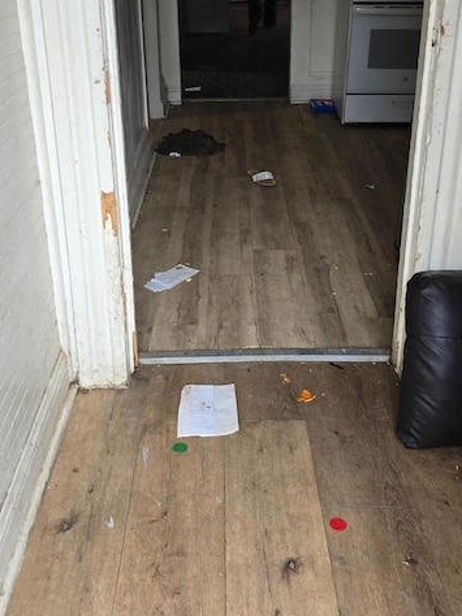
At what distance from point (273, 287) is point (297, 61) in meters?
2.91

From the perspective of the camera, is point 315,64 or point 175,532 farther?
point 315,64

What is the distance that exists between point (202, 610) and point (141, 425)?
63 cm

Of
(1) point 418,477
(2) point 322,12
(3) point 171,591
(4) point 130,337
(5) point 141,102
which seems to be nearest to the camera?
(3) point 171,591

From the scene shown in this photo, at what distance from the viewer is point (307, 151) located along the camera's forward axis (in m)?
4.27

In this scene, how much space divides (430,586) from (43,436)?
3.28 ft

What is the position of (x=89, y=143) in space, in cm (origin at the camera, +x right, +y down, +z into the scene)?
(-37, -43, 189)

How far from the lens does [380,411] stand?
2.13 m

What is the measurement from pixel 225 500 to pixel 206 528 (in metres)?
0.10

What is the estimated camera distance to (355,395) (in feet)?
7.20

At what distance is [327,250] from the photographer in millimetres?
3056

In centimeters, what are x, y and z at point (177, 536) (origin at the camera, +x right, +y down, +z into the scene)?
(-12, 52, 172)

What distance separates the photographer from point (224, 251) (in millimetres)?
3046

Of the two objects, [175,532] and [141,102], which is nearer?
[175,532]

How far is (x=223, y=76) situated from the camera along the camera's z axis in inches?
235

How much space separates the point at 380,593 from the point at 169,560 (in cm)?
46

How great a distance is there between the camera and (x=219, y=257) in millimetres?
2992

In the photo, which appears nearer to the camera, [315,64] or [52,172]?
[52,172]

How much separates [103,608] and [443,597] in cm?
71

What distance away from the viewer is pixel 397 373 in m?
2.28

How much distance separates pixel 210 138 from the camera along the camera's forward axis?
437 centimetres

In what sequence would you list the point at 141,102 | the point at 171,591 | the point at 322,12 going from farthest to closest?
1. the point at 322,12
2. the point at 141,102
3. the point at 171,591

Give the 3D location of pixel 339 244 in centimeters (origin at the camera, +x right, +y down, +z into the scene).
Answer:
(47, -27, 310)
